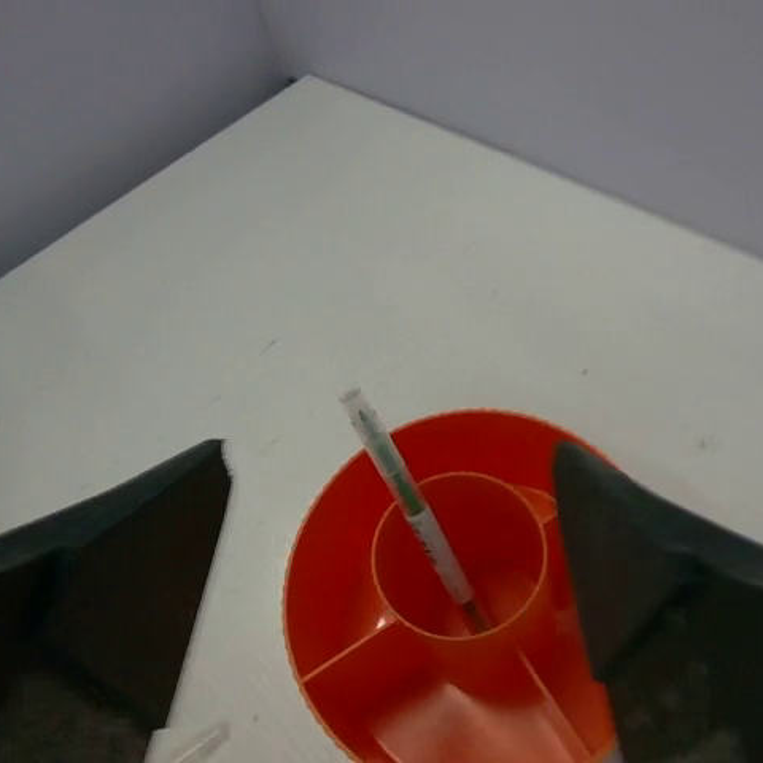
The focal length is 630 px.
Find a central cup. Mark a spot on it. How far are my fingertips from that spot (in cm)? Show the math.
Where the fingertips would meet: pixel (388, 457), depth ≈ 14.9 cm
Central cup: pixel (491, 528), depth ≈ 25.9 cm
Ahead = object depth − fingertip depth = 25.9 − 14.9 = 11.0 cm
Right of the fingertips ≈ 3.9 cm
Down from the fingertips ≈ 4.4 cm
Distance = √(ahead² + right² + down²) = √(11.0² + 3.9² + 4.4²) = 12.5 cm
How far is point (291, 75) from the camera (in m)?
0.734
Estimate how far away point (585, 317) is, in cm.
41.4
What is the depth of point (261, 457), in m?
0.403
